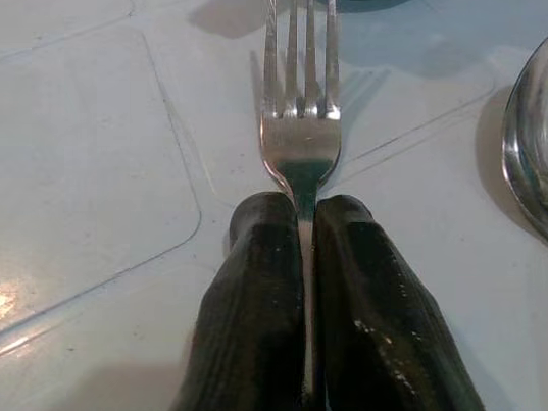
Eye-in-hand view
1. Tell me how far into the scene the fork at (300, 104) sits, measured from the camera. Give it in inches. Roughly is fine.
around 5 inches
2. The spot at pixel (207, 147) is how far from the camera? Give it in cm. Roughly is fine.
around 12 centimetres
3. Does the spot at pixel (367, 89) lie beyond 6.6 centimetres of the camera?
yes
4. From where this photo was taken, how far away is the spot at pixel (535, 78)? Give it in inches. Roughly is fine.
around 5 inches
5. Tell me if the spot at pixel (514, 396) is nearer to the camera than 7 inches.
yes
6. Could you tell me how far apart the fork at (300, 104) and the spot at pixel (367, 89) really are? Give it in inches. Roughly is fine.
around 1 inch
